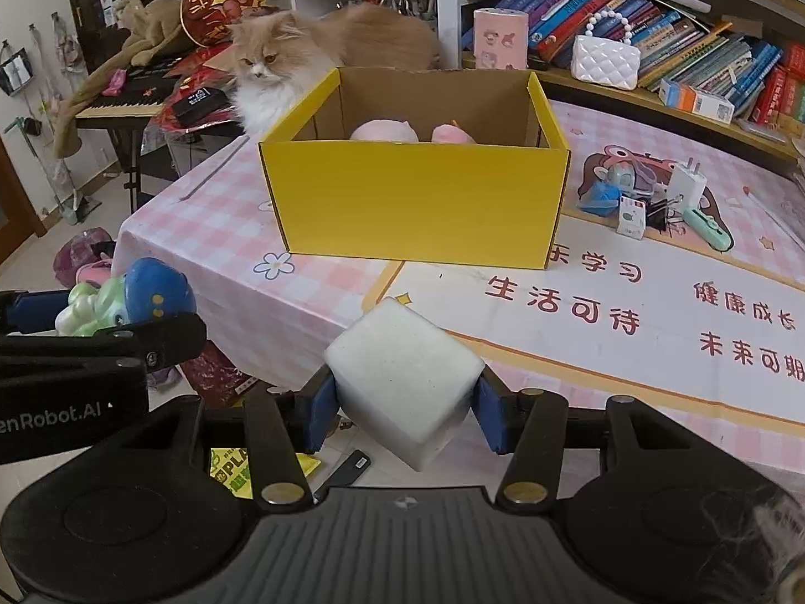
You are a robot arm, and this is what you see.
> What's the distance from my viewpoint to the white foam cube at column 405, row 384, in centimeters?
Approximately 12.5 cm.
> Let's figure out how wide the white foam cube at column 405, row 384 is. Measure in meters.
Approximately 0.049 m.
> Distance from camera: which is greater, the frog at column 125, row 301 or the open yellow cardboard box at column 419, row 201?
The open yellow cardboard box.
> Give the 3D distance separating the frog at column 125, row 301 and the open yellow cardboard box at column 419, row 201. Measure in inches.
Approximately 9.2 in.
